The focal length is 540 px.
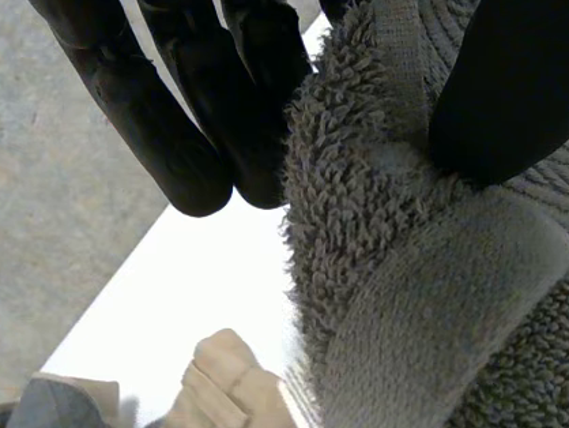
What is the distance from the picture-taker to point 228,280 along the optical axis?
41.7 centimetres

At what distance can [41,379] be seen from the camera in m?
0.276

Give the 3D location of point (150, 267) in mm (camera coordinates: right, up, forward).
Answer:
(-128, -52, 524)

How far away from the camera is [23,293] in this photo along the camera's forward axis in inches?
21.63

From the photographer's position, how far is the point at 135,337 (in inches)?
17.92

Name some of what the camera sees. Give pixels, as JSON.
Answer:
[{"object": "towel", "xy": [542, 361]}]

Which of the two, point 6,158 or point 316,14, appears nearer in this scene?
point 6,158

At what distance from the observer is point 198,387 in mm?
256

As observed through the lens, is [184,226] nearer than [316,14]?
Yes

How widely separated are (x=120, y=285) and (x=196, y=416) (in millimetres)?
319

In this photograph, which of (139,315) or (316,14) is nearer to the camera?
(139,315)

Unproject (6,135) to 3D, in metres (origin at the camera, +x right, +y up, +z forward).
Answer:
(-0.259, 0.073, 0.517)

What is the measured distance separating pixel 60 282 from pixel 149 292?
125 millimetres

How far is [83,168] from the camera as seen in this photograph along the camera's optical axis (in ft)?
1.808

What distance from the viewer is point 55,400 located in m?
0.269

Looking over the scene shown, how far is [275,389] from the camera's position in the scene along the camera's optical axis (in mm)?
236

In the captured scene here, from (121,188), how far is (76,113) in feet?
0.280

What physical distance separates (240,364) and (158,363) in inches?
6.96
